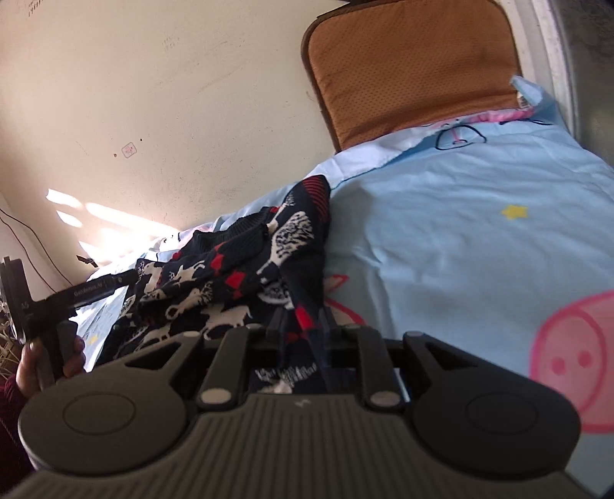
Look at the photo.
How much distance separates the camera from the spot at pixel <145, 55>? I'd estimate 36.2cm.
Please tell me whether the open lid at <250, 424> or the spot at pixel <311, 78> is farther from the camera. I can't find the open lid in this picture.
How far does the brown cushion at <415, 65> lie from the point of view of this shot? Approximately 34.4cm.
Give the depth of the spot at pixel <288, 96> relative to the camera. That's 41.4cm.
